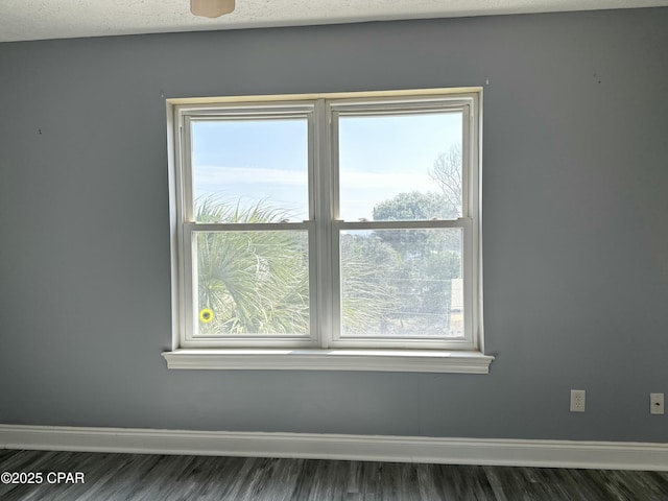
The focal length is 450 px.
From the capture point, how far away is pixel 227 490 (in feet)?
7.54

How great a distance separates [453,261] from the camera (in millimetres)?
2643

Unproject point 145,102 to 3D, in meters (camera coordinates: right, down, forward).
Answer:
(-1.13, -0.88, 2.67)

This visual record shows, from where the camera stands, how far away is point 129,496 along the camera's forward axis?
2260 mm

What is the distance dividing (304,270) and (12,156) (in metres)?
1.94

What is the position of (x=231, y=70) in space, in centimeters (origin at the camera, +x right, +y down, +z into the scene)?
(-60, -106, 262)

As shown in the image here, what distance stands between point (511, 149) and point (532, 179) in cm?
20

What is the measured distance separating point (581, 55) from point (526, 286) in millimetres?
1295

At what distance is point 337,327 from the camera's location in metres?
2.73

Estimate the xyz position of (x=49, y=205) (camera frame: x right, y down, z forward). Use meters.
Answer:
(-1.75, -0.28, 2.76)

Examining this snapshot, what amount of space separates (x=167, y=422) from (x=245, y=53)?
7.39 ft

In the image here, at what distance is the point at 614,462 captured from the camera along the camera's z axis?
246 centimetres

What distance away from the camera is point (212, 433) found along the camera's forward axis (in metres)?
2.68

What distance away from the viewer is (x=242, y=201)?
9.12 feet

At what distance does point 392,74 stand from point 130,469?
105 inches

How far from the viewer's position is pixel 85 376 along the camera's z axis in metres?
2.76

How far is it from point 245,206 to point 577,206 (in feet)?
6.30

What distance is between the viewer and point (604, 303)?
2.47 metres
